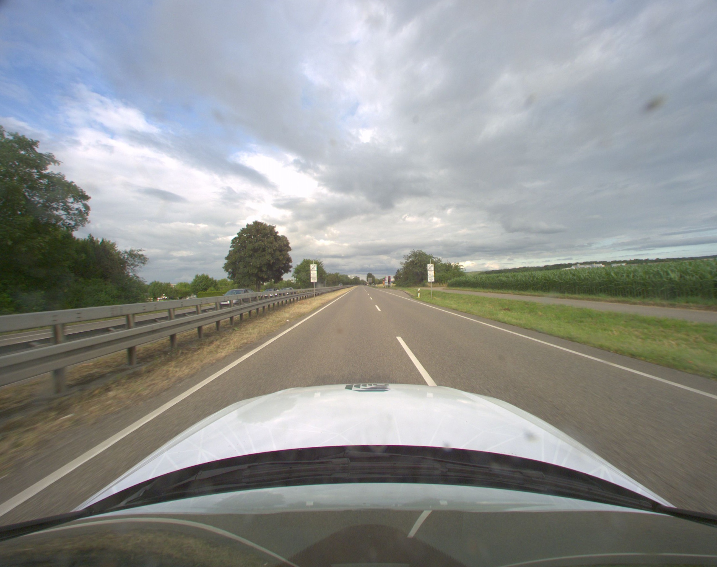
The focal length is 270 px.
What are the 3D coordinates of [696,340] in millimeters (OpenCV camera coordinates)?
(8744, 1509, 7053)

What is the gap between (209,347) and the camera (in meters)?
6.72

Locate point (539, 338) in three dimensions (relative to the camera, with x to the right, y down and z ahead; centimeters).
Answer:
(476, 150, 724)

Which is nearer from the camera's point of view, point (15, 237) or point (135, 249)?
point (15, 237)

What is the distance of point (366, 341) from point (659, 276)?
16244mm

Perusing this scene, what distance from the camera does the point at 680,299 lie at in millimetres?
11677

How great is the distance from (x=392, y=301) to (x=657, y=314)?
607 inches

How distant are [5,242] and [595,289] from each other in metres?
32.6

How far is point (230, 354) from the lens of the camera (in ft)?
19.6

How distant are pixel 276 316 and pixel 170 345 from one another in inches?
286

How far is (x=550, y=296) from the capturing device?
1934 cm

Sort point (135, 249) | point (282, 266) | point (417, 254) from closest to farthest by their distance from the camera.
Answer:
point (135, 249)
point (282, 266)
point (417, 254)

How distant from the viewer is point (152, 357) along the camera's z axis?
226 inches

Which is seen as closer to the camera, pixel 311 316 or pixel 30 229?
pixel 311 316

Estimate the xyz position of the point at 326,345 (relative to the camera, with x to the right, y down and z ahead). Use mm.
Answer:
(-940, 1581, 6749)

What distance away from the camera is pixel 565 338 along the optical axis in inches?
283

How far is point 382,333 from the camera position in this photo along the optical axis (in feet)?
27.1

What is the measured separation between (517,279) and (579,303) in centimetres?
1053

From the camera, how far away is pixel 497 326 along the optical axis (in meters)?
9.23

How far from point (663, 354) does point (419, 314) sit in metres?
8.47

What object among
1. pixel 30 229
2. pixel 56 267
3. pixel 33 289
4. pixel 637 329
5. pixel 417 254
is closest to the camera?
pixel 637 329

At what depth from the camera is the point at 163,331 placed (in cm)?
552

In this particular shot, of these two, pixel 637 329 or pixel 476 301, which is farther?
pixel 476 301
